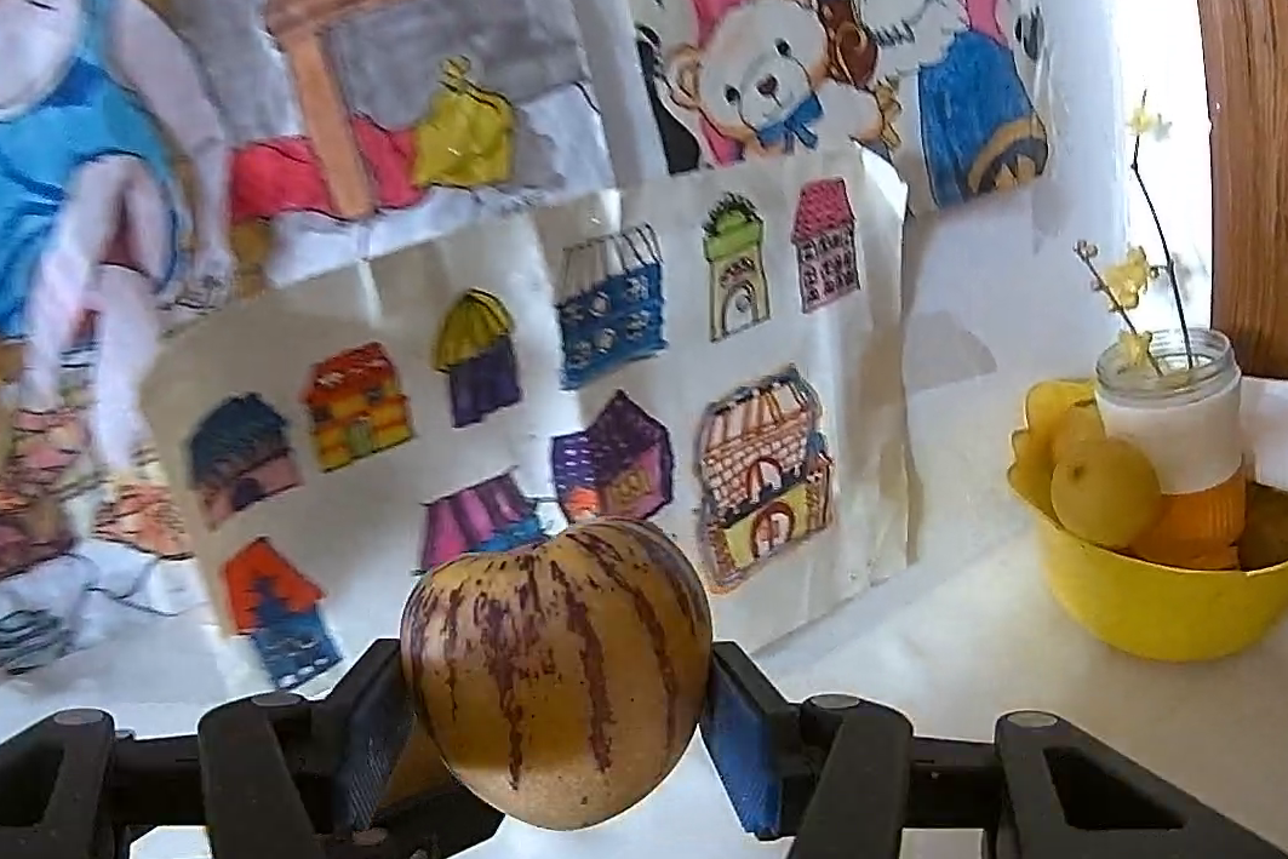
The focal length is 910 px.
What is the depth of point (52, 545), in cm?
33.8
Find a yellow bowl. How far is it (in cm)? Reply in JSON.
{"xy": [1162, 614], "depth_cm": 37.4}
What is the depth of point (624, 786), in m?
0.120
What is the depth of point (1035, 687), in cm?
43.2
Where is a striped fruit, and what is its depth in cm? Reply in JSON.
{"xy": [556, 663], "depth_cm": 11.4}
